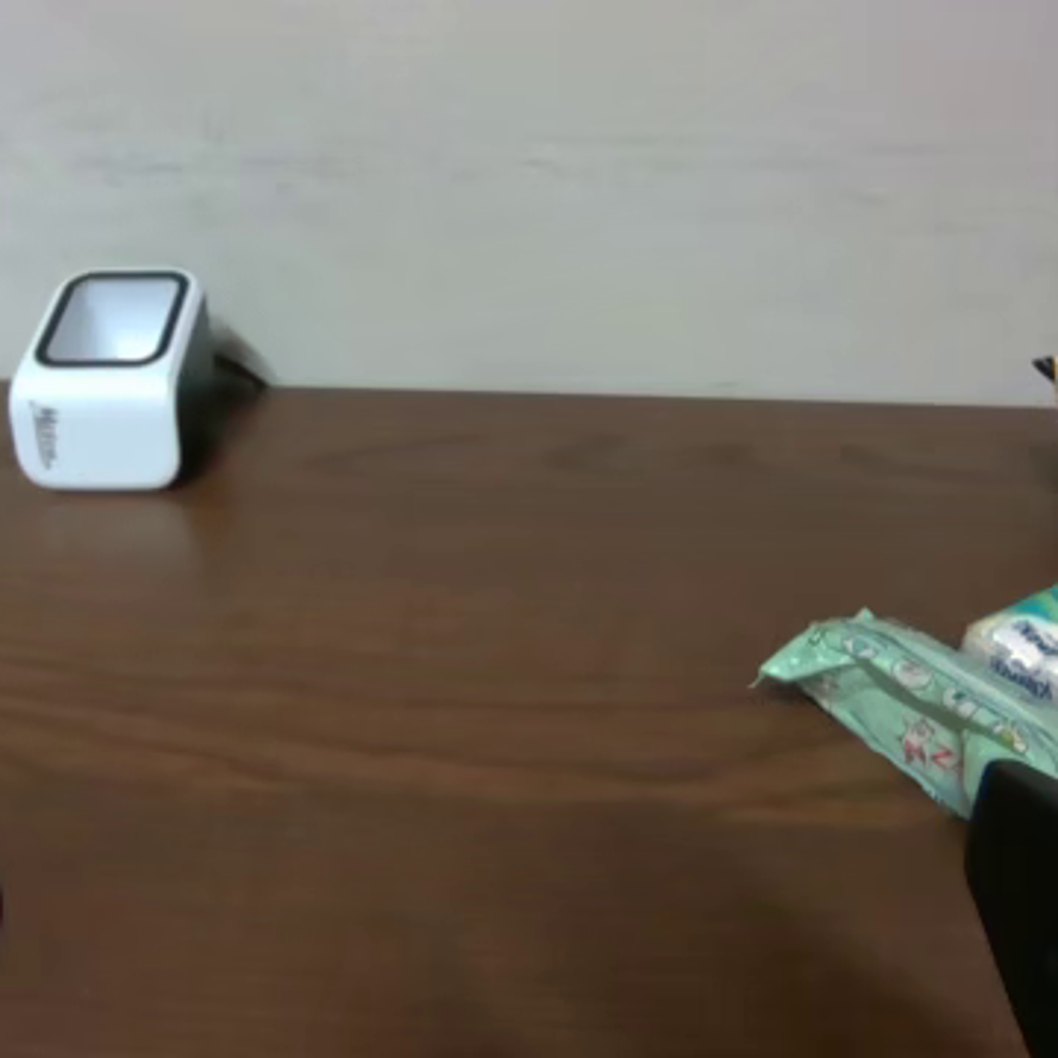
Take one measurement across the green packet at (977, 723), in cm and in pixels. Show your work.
Real size ≈ 4.2 cm
Endpoints: (934, 797), (1001, 682)
Size in pixels = √((1001 - 934)² + (797 - 682)²) = 133 px
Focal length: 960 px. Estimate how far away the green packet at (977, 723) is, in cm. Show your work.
Distance from the camera = focal length × real size / size in pixels = 960 × 4.2 / 133 = 30.3 cm
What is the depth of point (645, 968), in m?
0.27
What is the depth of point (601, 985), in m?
0.26
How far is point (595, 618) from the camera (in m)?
0.40
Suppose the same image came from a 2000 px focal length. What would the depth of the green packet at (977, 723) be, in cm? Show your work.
Distance from the camera = focal length × real size / size in pixels = 2000 × 4.2 / 133 = 63.2 cm
